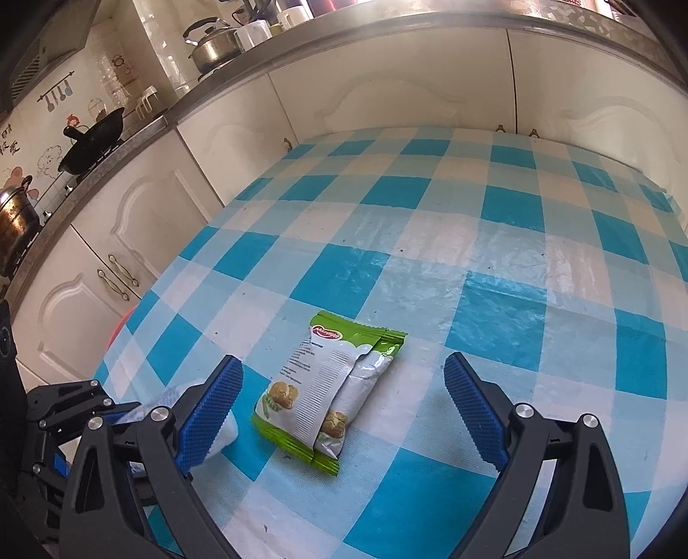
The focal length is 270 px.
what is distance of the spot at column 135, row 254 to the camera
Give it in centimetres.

55.9 centimetres.

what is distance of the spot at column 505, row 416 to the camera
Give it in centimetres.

6.5 centimetres.

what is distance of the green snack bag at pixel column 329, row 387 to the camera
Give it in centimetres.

11.0 centimetres.

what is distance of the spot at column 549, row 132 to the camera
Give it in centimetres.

23.9 centimetres.

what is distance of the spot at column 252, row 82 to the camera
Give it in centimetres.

37.4 centimetres.

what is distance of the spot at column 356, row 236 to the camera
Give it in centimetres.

20.7 centimetres.

